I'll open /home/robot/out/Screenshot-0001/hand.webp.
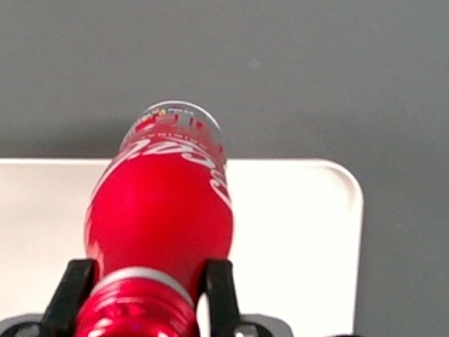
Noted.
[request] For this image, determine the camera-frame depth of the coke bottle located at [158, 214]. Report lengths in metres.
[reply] 0.169
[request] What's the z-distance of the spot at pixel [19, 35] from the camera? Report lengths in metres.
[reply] 0.400
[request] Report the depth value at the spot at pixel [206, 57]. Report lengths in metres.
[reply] 0.418
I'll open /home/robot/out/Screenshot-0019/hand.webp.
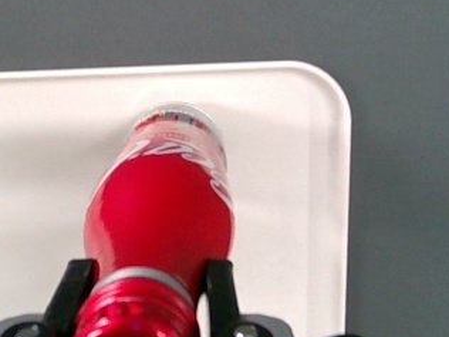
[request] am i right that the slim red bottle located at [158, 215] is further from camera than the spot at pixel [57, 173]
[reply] no
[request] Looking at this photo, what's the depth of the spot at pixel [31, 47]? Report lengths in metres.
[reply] 0.283
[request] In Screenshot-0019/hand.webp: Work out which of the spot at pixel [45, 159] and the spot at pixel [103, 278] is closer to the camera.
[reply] spot at pixel [103, 278]
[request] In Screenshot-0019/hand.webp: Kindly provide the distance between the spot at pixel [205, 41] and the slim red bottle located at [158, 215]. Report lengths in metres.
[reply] 0.150
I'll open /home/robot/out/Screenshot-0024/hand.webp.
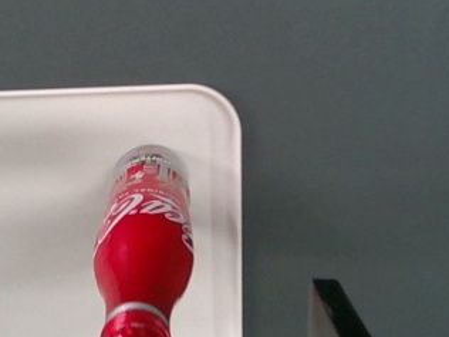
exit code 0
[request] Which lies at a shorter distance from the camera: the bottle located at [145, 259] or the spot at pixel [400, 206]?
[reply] bottle located at [145, 259]
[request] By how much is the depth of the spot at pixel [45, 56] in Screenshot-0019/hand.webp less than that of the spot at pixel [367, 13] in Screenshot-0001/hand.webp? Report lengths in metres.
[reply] 0.134
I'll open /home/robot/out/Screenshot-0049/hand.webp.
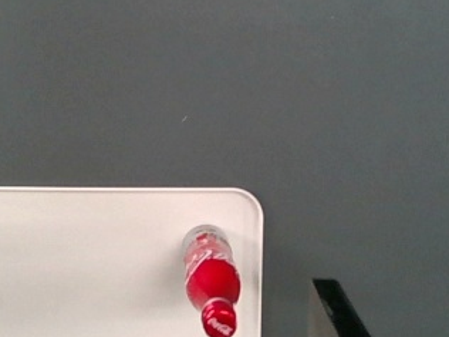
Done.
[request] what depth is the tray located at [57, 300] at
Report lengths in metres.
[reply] 0.619
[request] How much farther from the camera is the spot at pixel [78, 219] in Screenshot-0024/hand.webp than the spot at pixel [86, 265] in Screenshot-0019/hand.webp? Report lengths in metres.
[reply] 0.222
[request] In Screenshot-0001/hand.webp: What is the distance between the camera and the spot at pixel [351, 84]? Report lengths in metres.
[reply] 0.435
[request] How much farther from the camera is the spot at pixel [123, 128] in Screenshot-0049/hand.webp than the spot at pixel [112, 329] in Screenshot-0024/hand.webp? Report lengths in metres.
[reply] 0.384
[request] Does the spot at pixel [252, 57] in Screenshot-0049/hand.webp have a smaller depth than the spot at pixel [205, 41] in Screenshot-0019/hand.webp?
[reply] no
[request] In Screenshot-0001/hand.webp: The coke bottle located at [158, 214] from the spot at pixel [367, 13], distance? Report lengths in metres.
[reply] 0.311
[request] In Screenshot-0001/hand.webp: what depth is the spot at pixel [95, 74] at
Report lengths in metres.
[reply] 0.414
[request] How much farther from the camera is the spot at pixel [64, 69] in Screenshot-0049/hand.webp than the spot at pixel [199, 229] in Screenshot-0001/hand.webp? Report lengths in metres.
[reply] 0.405
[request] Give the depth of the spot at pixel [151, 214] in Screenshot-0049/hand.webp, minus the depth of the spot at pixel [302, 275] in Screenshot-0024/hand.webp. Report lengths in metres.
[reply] 0.211
